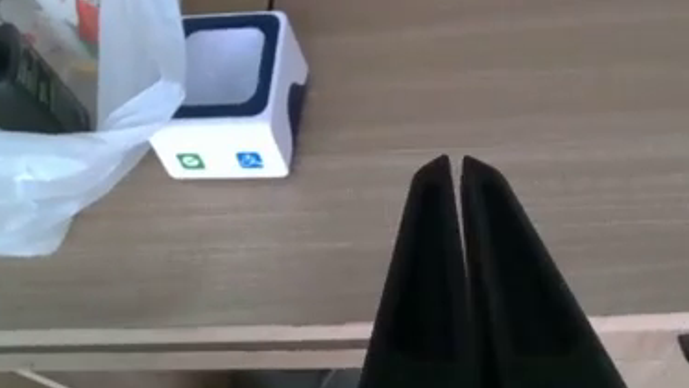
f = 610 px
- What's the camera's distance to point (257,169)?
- approximately 44.3 cm
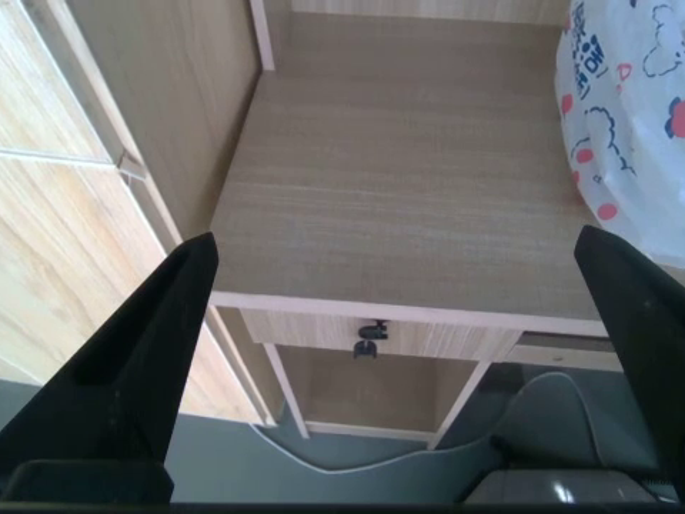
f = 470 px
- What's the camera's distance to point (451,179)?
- approximately 49.8 cm
